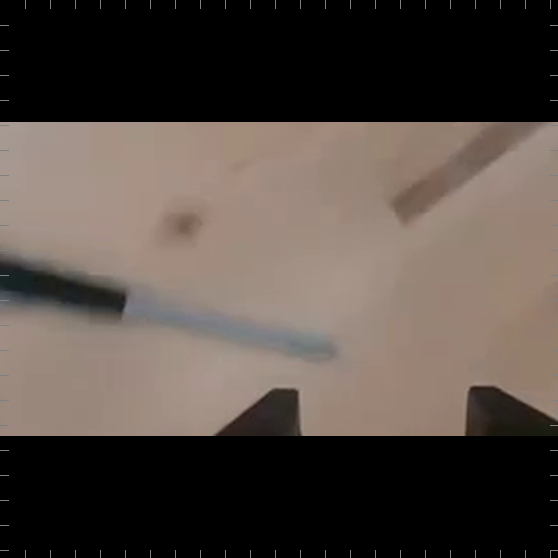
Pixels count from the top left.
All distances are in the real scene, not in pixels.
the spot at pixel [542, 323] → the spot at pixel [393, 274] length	5.6 cm.
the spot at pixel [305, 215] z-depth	20.6 cm.
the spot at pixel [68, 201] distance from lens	19.0 cm.
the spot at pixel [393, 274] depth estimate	21.0 cm.
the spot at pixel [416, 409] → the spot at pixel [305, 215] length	6.9 cm.
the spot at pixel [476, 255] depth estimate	21.8 cm.
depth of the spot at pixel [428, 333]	20.9 cm.
